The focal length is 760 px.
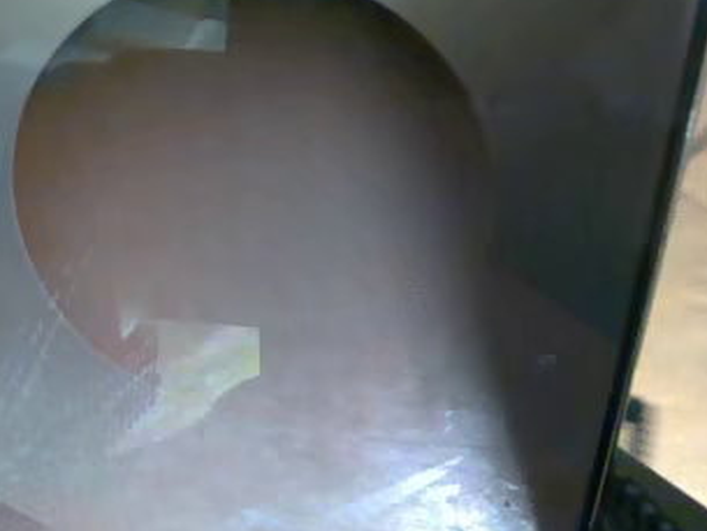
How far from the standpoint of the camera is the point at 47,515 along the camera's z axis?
0.287ft

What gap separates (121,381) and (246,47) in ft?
0.126

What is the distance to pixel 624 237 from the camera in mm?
75

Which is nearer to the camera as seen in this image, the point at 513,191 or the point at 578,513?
the point at 513,191

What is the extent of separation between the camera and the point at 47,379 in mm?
79

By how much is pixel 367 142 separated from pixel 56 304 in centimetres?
3.5

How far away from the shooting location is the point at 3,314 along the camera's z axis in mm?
75

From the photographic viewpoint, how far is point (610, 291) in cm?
7.8

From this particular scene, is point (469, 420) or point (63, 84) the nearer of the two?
point (63, 84)

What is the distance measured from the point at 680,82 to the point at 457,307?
29 millimetres

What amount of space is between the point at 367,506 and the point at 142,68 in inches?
2.19

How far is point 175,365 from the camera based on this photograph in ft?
0.259

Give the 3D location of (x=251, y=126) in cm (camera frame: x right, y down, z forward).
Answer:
(-0.9, -1.3, 6.8)

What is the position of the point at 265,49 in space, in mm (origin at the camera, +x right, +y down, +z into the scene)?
(-8, -19, 64)

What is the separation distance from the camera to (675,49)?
2.62 inches

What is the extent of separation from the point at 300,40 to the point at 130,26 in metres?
0.015

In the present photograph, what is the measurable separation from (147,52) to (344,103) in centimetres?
1.8

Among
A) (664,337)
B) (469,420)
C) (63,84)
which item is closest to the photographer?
(63,84)

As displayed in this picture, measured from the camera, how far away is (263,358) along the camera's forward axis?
0.260ft

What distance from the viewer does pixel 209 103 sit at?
0.066 meters

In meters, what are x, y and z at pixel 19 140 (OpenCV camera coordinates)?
(-0.031, -0.012, 0.067)

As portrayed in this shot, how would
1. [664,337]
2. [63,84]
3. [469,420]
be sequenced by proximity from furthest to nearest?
[664,337] → [469,420] → [63,84]

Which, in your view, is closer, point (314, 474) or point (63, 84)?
point (63, 84)
